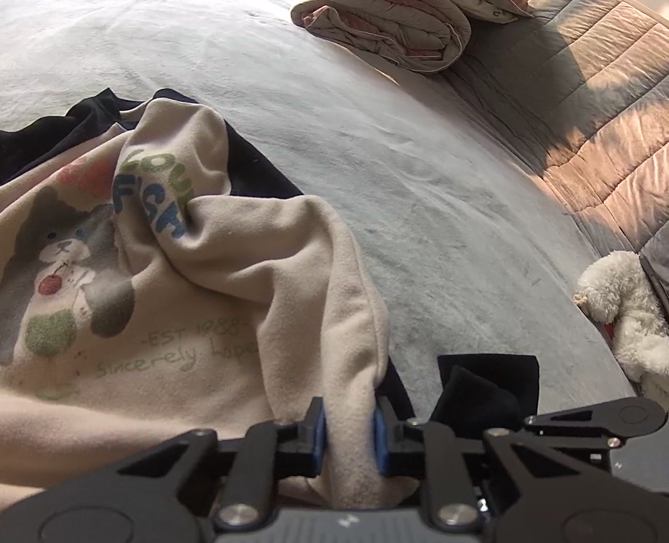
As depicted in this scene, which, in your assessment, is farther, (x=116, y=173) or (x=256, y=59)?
(x=256, y=59)

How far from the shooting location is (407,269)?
0.33 metres

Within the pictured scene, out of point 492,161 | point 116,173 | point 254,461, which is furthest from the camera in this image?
point 492,161

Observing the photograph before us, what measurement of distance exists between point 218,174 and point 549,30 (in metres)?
1.14

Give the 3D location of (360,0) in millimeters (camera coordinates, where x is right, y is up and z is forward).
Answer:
(61, 746, 825)

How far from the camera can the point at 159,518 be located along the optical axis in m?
0.05

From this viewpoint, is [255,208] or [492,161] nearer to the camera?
[255,208]

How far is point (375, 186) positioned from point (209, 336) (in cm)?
27.4

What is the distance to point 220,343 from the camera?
205 millimetres

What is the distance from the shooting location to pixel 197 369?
0.617ft

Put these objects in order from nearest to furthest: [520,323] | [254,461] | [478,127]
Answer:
1. [254,461]
2. [520,323]
3. [478,127]

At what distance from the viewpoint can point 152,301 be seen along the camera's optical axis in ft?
0.64

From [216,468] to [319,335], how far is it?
0.11 meters

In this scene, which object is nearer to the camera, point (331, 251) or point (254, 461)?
point (254, 461)

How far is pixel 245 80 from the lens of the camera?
1.540ft

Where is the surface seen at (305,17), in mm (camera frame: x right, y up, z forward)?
(-86, 709, 863)

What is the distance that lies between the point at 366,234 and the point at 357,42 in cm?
83.5

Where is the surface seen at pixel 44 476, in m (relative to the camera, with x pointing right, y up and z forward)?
(-0.136, -0.088, 0.114)

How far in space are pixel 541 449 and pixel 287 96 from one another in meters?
0.51

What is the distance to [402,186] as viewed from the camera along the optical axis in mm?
437

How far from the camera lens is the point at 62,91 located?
0.30 m

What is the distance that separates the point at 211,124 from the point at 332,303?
0.20 metres

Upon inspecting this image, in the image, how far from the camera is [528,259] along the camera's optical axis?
48.3 centimetres
